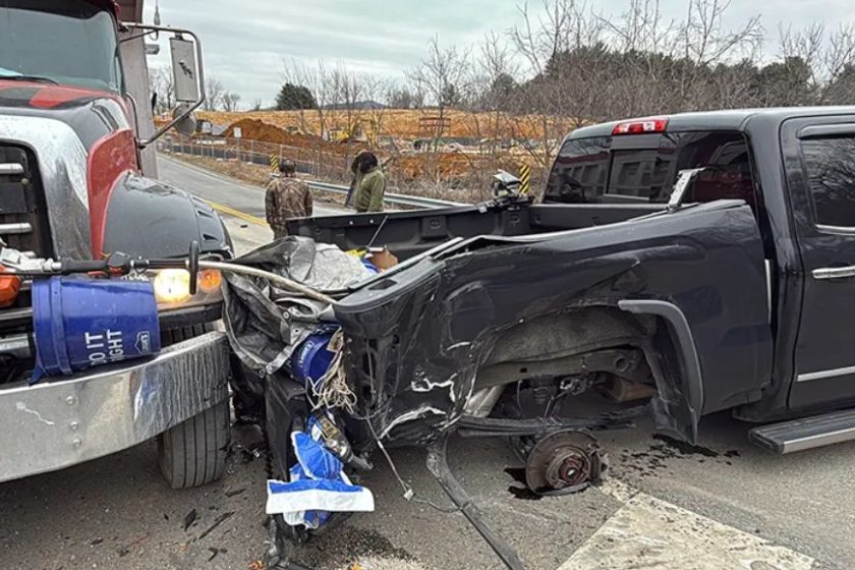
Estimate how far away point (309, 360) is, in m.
2.590
